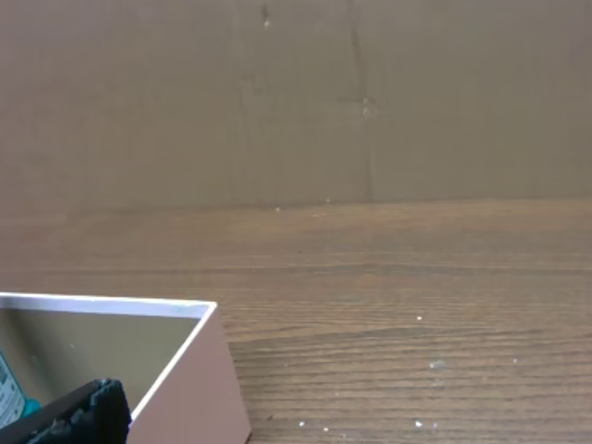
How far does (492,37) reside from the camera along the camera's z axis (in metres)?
0.511

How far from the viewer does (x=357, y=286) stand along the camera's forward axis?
1.535ft

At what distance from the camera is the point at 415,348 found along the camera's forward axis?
1.240 ft

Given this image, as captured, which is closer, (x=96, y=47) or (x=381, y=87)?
(x=381, y=87)

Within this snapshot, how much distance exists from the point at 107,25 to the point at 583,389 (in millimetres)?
620

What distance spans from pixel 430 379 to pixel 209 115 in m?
0.431

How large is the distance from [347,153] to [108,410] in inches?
21.33

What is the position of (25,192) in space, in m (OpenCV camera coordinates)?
(-0.386, -0.042, 0.774)

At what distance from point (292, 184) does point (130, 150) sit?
0.729 feet

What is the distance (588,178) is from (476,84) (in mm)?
173

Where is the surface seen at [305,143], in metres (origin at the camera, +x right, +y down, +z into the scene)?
(0.014, -0.097, 0.623)

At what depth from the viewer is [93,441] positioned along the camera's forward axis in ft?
0.294

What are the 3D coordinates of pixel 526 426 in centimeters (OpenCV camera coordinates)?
(14.3, 12.7, 29.5)

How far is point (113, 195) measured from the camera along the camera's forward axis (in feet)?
2.414

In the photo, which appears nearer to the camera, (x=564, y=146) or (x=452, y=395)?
(x=452, y=395)

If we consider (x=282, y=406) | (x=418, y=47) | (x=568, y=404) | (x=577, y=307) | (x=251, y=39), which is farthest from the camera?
(x=251, y=39)

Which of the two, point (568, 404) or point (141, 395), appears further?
point (141, 395)

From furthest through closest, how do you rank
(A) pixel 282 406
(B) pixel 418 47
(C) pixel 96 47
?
(C) pixel 96 47
(B) pixel 418 47
(A) pixel 282 406

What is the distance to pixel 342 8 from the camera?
541 millimetres

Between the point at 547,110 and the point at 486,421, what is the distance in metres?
0.371

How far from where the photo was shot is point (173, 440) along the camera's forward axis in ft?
0.816

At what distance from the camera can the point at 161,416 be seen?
23.9 centimetres

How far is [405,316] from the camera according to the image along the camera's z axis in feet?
1.364
